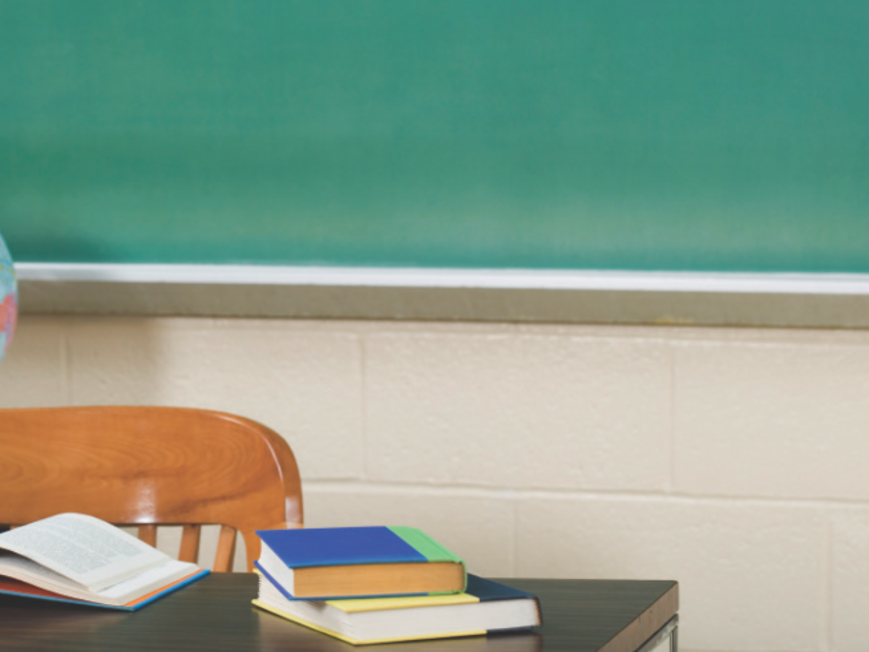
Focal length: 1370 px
<question>What's the depth to the open book at (5, 566) in m? Round it.</question>
<answer>1.0 m.</answer>
<question>distance from the point at (391, 322) to the yellow book at (408, 614) in m? Round it.</question>
<answer>1.0 m.</answer>
<question>depth of the point at (193, 12)
[m] Round it.</question>
<answer>1.9 m.</answer>
<question>how far is the open book at (5, 566) from the point at (340, 318) in real life
[m] Round it.</question>
<answer>0.9 m.</answer>
